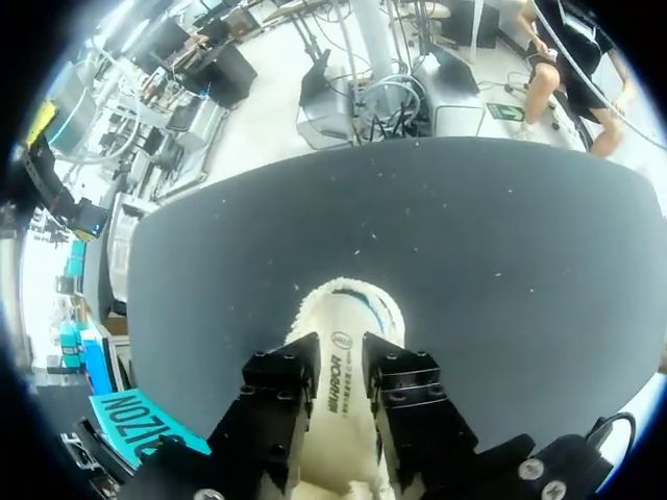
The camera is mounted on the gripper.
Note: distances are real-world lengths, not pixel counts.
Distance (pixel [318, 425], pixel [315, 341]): 2.4 in
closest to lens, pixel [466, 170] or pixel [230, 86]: Pixel [466, 170]
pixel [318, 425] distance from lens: 4.2 in
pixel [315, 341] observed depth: 4.0 in
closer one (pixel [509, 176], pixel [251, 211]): Pixel [509, 176]
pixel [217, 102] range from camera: 52.9 in
